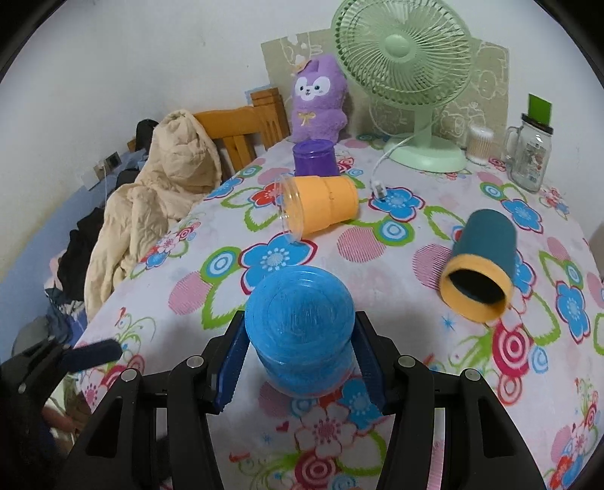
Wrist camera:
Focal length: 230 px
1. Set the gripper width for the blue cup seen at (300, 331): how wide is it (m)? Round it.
0.05
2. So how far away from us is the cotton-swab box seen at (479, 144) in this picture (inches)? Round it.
12
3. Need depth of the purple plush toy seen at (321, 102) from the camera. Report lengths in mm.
409
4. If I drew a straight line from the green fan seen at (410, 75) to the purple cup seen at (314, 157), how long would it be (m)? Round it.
0.19
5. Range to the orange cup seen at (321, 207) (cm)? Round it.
23
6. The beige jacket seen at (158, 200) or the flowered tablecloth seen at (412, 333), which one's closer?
flowered tablecloth
